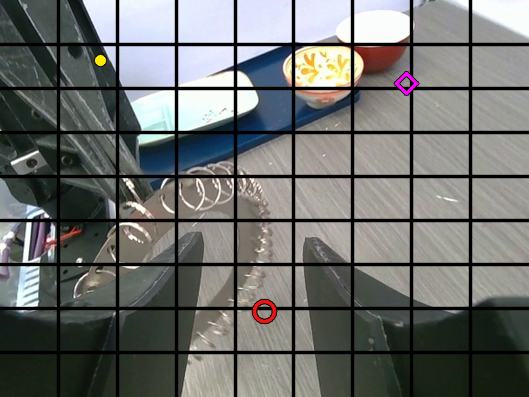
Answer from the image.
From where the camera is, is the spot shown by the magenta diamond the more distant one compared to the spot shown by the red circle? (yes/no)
yes
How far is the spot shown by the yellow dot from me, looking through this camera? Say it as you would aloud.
twenty-one centimetres
